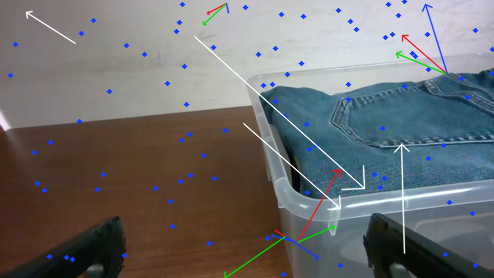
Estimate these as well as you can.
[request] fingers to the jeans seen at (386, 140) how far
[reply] The separation between the fingertips and the jeans seen at (386, 140) measures 20.3 centimetres.
